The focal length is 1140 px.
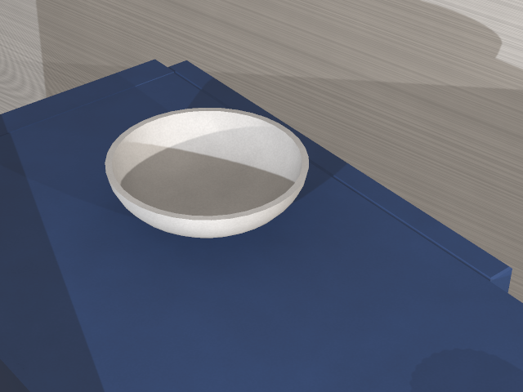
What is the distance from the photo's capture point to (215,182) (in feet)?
1.717

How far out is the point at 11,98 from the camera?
1186 mm

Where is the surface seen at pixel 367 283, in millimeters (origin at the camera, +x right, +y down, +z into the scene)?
(44, 36, 472)

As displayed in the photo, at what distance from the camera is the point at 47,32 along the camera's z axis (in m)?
1.094

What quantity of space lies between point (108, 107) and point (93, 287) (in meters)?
0.144

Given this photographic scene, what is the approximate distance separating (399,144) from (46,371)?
49.3 cm

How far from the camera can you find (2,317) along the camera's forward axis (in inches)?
17.77

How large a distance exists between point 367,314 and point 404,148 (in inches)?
16.81

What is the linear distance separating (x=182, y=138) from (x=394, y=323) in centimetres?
14.6

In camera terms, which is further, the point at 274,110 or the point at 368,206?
the point at 274,110

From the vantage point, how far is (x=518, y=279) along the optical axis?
0.856 m

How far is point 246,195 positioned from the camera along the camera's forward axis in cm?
51.5

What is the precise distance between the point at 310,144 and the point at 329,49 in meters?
0.328

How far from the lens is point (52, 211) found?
1.671ft

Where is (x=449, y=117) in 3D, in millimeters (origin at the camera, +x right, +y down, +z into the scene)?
(137, -57, 828)

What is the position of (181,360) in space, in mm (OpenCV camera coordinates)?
(-30, 63, 433)

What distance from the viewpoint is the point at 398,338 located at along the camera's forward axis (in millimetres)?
445

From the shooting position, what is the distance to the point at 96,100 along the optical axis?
58.9 cm

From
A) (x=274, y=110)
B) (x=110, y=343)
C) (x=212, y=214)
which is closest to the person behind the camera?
(x=110, y=343)

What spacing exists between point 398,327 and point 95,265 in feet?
0.424

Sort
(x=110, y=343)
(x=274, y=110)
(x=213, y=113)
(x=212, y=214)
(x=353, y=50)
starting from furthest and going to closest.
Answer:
1. (x=274, y=110)
2. (x=353, y=50)
3. (x=213, y=113)
4. (x=212, y=214)
5. (x=110, y=343)

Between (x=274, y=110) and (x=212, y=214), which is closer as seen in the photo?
(x=212, y=214)

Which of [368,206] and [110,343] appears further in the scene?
[368,206]
